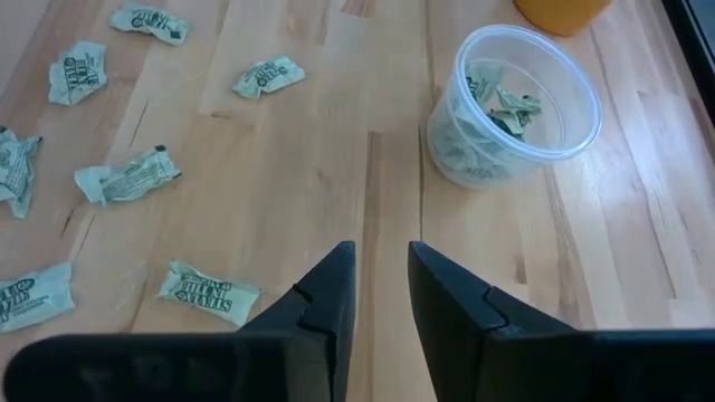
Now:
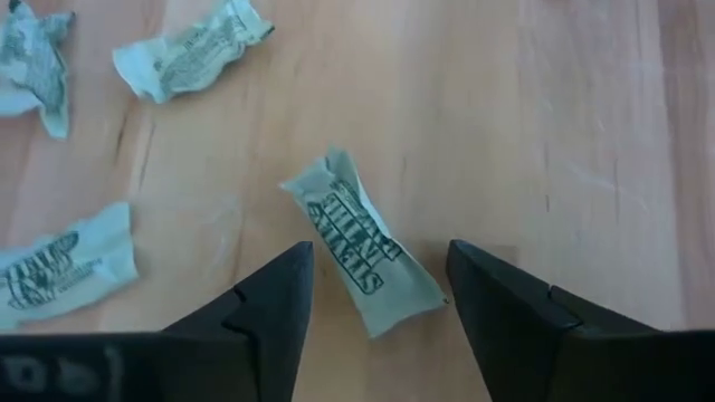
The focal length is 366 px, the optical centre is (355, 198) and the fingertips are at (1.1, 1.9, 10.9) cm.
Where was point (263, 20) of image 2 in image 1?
[175, 168]
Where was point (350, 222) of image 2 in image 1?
[201, 287]
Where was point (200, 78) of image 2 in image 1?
[131, 193]
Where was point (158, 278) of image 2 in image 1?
[85, 309]
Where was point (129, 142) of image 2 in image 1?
[73, 225]
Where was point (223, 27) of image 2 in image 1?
[151, 167]
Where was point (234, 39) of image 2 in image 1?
[156, 175]
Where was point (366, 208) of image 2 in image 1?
[206, 278]
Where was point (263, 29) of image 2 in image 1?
[174, 173]
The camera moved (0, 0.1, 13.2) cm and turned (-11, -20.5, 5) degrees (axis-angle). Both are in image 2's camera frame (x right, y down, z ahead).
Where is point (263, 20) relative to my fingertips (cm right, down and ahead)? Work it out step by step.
Same point in image 1: (175, 168)
Lens distortion: small
With the camera's turn undone = (175, 168) rotated by (11, 20.5, -5) degrees = (311, 111)
Shift in y = 111 - 20 = 91 px
Pixels from centre = 111 - 198 = -87 px
Depth = (focal length × move down - pixels from centre × move ahead) / shift = (366 × 0.1 - (-87) × 13.2) / 91 = (36.6 - (-1148.4)) / 91 = 1185 / 91 = 13.0 cm
Right of the camera = (x - centre x) × depth / focal length = (263 - 355) × 13.0 / 366 = -3.3 cm
Down from the camera = (y - centre y) × depth / focal length = (20 - 198) × 13.0 / 366 = -6.3 cm
From the fingertips = (right, down, depth) - fingertips = (-3.3, -6.3, 13.0) - (1.1, 1.9, 10.9) = (-4.4, -8.2, 2.1) cm
Between the fingers? no
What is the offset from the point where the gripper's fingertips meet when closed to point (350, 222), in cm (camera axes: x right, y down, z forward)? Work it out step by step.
Same point in image 1: (201, 287)
Lens distortion: small
With the camera's turn undone = (201, 287) rotated by (11, 20.5, -5) degrees = (347, 217)
Shift in y = 217 - 222 = -5 px, too small to triangulate
Estimated depth ≈ 10.7 cm
Right of the camera = (x - centre x) × depth / focal length = (350 - 355) × 10.7 / 366 = -0.1 cm
Down from the camera = (y - centre y) × depth / focal length = (222 - 198) × 10.7 / 366 = 0.7 cm
From the fingertips = (right, down, depth) - fingertips = (-0.1, 0.7, 10.7) - (1.1, 1.9, 10.9) = (-1.2, -1.2, -0.2) cm
Between the fingers? maybe
